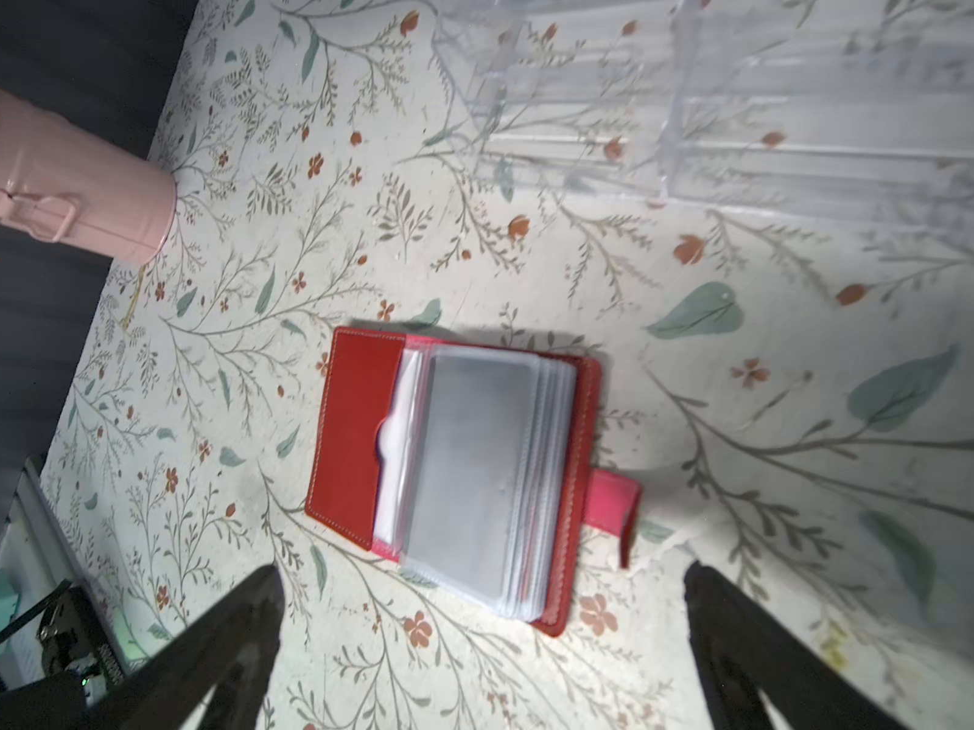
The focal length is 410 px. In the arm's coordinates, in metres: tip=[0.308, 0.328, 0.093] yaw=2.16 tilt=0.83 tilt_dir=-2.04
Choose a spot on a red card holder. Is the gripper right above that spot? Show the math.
Red card holder: at (364, 353)
Where the gripper would land: (588, 539)
Error right in the image ≈ -0.117 m
Error up in the image ≈ 0.082 m
Image right, in the arm's axes = (cos(yaw), sin(yaw)) = (cos(2.16), sin(2.16)) = (-0.556, 0.831)
Image up, in the arm's axes = (-sin(yaw), cos(yaw)) = (-0.831, -0.556)
Move = error right × image right + error up × image up = -0.117 × (-0.556, 0.831) + 0.082 × (-0.831, -0.556) = (-0.003, -0.143) m
New position = tip + move = (0.308, 0.328) + (-0.003, -0.143) = (0.305, 0.185) m
Length of the move = √((-0.003)² + (-0.143)²) = 0.143 m
Lined up (within 0.02 m)? 0.143 ≥ 0.02, so no
